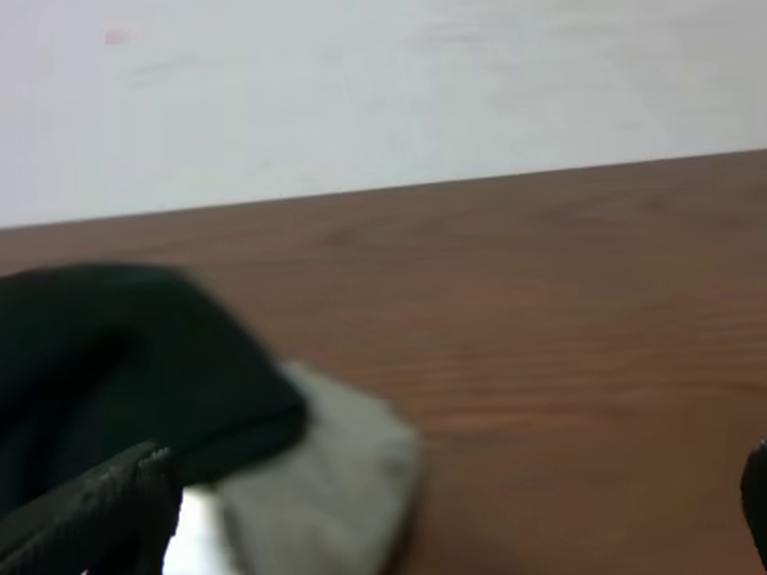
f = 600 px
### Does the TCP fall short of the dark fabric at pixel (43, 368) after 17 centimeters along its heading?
No.

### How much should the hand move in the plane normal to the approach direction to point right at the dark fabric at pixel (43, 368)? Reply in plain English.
The sideways and vertical offset from the gripper's axis to the dark fabric at pixel (43, 368) is 13.3 centimeters to the left and 4.2 centimeters down.

